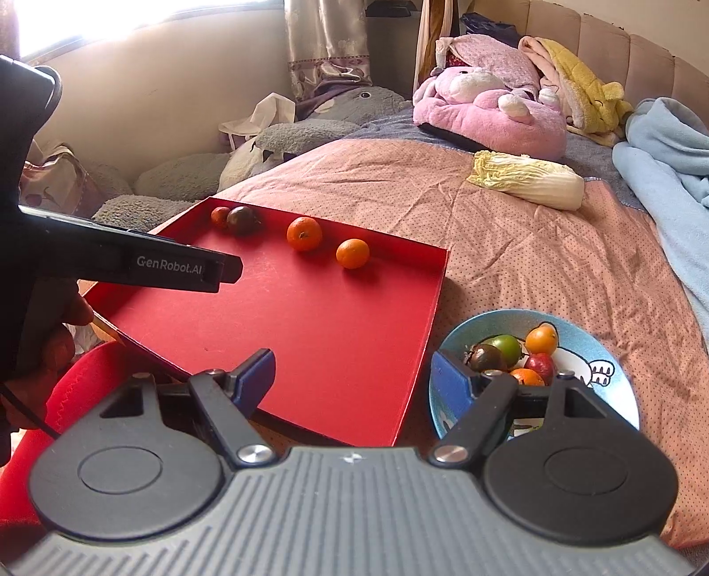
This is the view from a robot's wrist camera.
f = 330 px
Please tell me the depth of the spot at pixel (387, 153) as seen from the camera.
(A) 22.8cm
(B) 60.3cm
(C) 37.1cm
(B) 60.3cm
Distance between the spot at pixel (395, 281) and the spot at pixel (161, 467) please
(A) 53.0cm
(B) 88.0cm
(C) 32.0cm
(C) 32.0cm
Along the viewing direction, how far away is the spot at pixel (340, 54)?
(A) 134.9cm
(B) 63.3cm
(A) 134.9cm
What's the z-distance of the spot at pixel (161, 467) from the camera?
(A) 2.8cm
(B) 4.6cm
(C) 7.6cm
(B) 4.6cm
